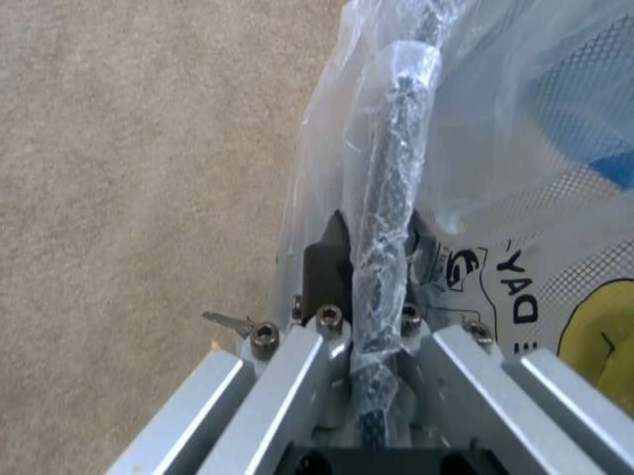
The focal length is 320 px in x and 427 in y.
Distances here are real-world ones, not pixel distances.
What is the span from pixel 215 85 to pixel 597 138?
0.430m

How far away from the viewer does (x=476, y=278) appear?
269mm

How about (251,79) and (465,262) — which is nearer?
(465,262)

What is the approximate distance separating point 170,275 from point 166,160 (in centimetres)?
11.5

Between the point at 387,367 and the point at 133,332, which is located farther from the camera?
the point at 133,332

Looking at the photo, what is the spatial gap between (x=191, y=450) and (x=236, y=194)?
1.272 ft

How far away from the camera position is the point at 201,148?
1.440 ft

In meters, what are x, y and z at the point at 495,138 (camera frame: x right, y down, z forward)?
(0.122, -0.052, 0.222)

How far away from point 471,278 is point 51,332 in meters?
0.439

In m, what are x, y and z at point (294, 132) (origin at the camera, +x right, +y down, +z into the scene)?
(-0.035, -0.119, 0.480)

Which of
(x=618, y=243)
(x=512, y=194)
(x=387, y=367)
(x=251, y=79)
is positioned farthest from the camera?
(x=251, y=79)

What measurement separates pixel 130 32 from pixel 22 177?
0.196m

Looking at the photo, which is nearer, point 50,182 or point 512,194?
point 512,194

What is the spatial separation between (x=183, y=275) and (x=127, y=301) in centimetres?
6.6

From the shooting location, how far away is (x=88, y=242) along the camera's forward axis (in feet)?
1.264

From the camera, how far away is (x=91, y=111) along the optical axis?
415 millimetres

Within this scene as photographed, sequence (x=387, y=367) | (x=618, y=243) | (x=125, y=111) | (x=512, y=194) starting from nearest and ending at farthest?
(x=387, y=367)
(x=618, y=243)
(x=512, y=194)
(x=125, y=111)

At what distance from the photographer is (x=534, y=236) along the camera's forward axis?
0.237 metres

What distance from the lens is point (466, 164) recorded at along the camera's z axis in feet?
0.786

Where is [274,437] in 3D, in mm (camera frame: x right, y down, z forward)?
(-9, 30, 67)

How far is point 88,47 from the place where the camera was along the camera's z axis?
0.430m

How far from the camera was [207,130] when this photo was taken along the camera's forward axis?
1.462 feet

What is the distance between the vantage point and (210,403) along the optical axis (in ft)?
0.253
